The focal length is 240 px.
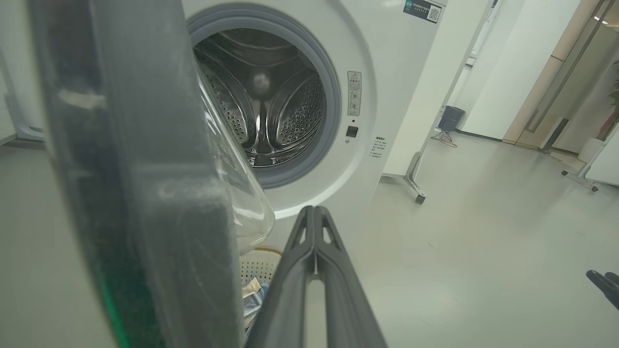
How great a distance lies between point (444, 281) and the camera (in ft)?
2.69

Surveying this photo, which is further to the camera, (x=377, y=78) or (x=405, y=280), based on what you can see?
(x=405, y=280)

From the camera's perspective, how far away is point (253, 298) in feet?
1.76

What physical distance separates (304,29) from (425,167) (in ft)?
5.34

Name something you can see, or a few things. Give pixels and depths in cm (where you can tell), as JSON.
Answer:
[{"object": "machine", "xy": [387, 72], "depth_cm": 43.2}, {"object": "door", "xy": [145, 168]}]

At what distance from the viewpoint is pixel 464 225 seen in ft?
3.82

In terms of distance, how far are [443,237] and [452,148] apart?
1.77m

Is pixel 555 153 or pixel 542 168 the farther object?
pixel 555 153

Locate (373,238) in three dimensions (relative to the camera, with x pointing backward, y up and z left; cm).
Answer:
(-93.8, -21.3, -25.9)

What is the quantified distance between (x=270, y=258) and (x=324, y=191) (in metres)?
0.23

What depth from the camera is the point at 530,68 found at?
2.77 m

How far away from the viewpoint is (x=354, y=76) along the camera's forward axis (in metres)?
0.44

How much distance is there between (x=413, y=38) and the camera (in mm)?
406

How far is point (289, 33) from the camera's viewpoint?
38.6 cm

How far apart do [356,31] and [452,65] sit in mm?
959

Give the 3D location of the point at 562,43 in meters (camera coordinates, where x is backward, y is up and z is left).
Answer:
(-2.609, 1.681, -3.028)

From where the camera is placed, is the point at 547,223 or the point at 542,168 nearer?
the point at 547,223

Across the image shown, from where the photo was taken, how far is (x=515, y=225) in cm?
127.7
